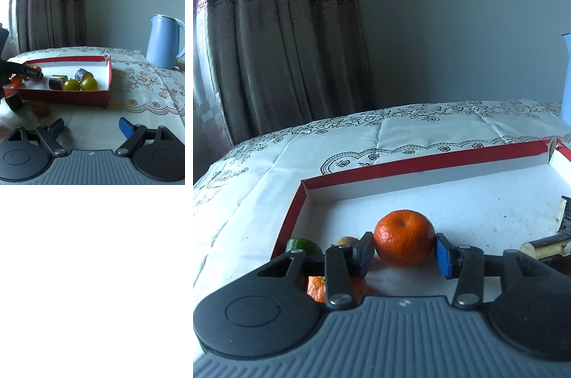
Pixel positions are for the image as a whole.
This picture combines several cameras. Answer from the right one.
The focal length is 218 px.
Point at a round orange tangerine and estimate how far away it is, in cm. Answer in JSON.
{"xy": [404, 237], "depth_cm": 13.0}
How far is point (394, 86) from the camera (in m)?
1.105
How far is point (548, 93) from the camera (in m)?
0.831
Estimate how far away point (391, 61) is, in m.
1.025
